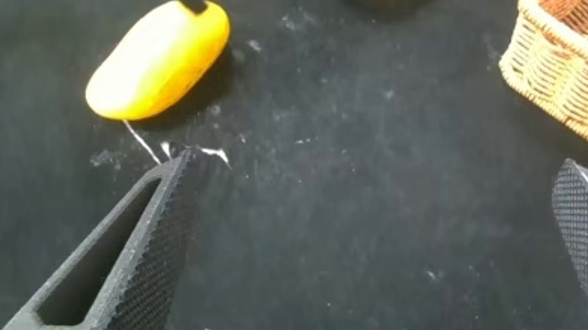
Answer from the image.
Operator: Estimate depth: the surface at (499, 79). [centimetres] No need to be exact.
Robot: 35
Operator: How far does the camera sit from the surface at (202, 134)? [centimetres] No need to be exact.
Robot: 38
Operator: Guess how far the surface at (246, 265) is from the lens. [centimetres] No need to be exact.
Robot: 32
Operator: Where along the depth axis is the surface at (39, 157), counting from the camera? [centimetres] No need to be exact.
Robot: 39
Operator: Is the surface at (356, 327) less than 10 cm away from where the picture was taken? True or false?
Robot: false
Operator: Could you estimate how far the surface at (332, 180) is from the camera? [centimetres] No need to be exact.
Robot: 34
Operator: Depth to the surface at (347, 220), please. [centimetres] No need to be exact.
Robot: 32
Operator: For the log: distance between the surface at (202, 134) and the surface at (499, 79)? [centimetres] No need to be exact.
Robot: 22
